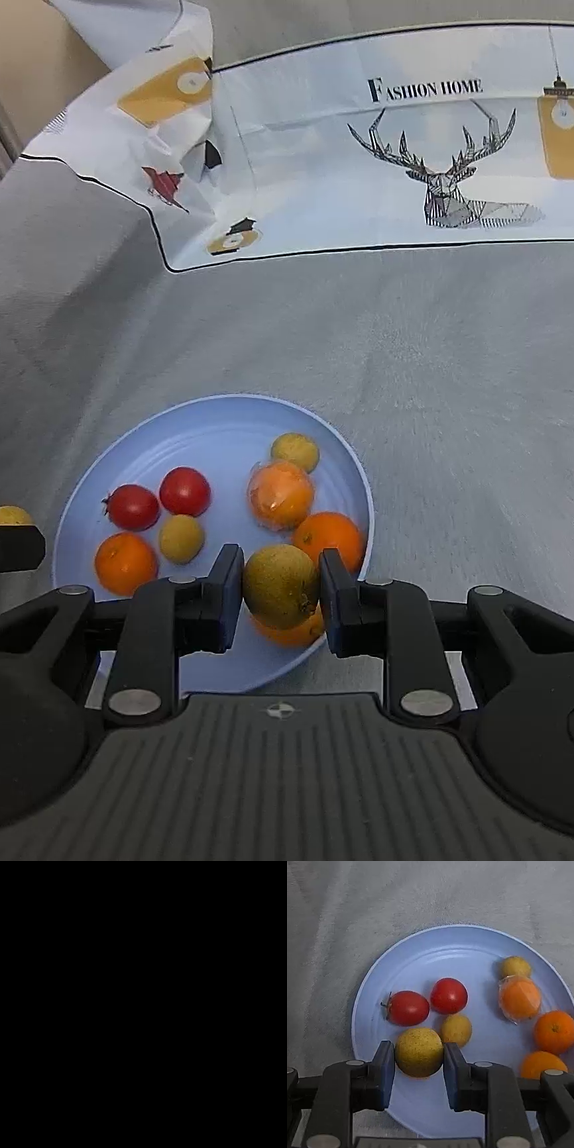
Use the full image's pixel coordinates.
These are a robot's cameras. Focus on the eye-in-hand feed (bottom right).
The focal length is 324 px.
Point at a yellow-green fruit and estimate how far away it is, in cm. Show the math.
Pixel: (419, 1052)
Edges: (418, 1027), (420, 1078)
Span in pixels = √((420 − 418)² + (1078 − 1027)²) = 51 px
Actual span ≈ 2.3 cm
Distance = focal length × actual span ÷ span in pixels = 324 × 2.3 ÷ 51 = 14.6 cm
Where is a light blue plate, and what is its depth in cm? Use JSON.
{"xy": [421, 959], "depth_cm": 29.8}
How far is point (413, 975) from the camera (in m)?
0.29
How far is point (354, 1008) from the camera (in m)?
0.26
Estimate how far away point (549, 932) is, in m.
0.34
